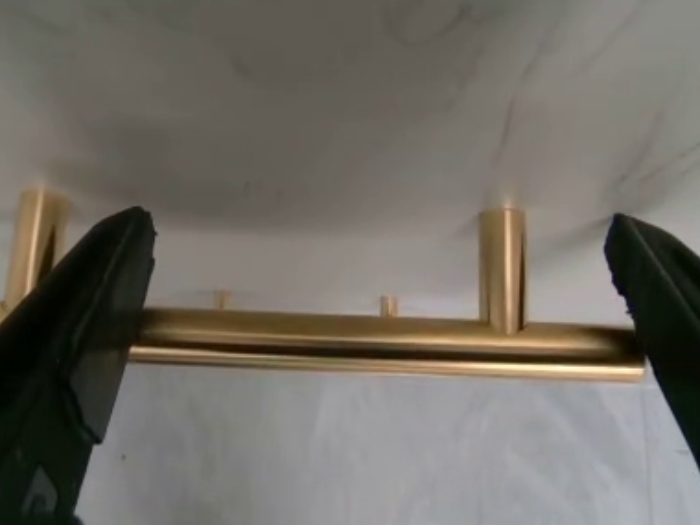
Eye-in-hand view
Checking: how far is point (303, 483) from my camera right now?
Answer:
It's roughly 52.9 centimeters from the lens.
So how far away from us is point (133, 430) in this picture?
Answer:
Close to 52.9 centimeters.
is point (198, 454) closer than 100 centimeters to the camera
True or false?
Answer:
True.
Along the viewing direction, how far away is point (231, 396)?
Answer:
I'd estimate 53.8 centimeters.
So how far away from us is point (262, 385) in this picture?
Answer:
Close to 54.0 centimeters.
